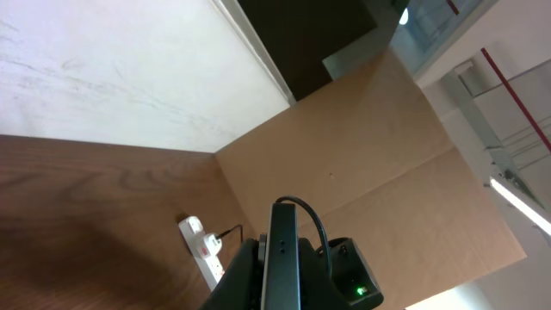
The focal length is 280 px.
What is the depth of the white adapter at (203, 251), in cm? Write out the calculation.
Actual span ≈ 7.0 cm
Endpoints: (193, 257), (221, 243)
Apparent span = √((221 - 193)² + (257 - 243)²) = 31 px
Depth = focal length · actual span / apparent span = 280 · 7.0 / 31 = 63.2 cm
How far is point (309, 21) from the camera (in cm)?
89.9
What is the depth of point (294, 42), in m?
0.95
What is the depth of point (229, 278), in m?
0.07
